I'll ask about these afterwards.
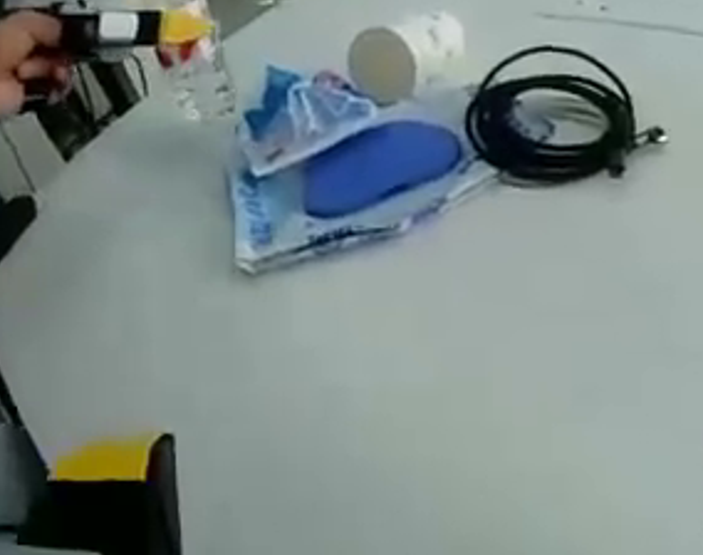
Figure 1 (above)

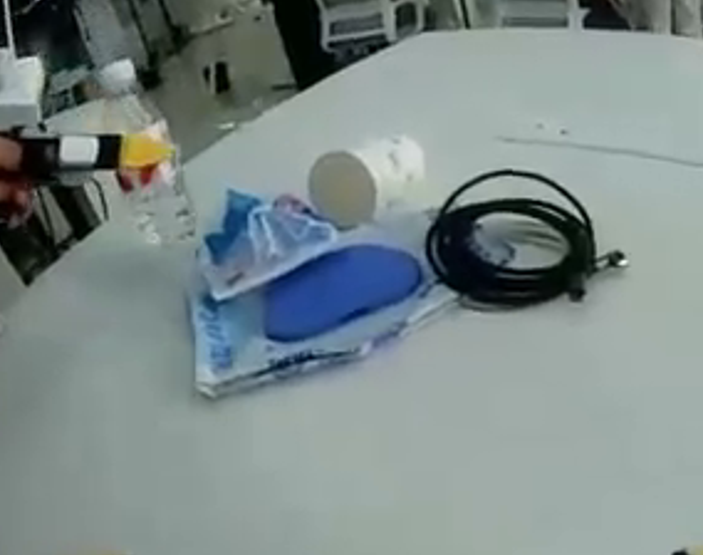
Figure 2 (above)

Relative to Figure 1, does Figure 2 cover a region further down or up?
Up
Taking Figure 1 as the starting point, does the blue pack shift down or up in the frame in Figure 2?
Down
